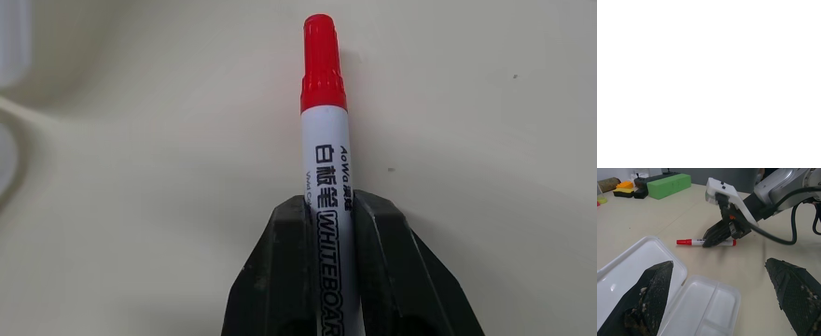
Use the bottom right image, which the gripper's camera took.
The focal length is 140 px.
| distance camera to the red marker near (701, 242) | 30 centimetres |
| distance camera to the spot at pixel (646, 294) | 6 centimetres |
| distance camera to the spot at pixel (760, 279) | 25 centimetres |
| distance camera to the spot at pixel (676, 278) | 22 centimetres |
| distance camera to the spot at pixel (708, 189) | 18 centimetres |
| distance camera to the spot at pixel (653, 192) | 52 centimetres |
